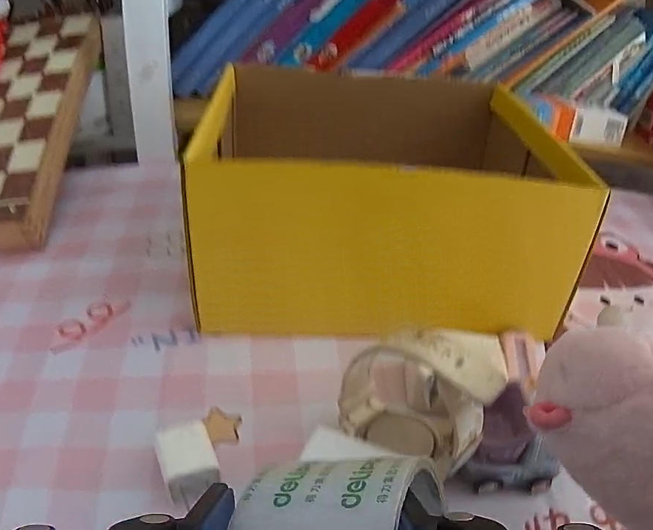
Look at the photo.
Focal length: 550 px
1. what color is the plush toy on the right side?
light pink
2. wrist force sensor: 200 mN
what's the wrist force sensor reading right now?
the wrist force sensor reads 200 mN.
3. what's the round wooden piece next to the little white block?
the wooden-looking piece by the white block is actually star-shaped, not round.
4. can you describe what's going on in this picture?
an open cardboard box sits on a checked tablecloth with several small items in front of it, including a star-shaped piece, a little toy car and a plush toy at the right edge. a row of leaning books fills the background, and a checkered board is at the upper left. part of the gripper shows at the bottom.
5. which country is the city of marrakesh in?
morocco
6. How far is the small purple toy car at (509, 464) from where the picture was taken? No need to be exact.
About 24 cm
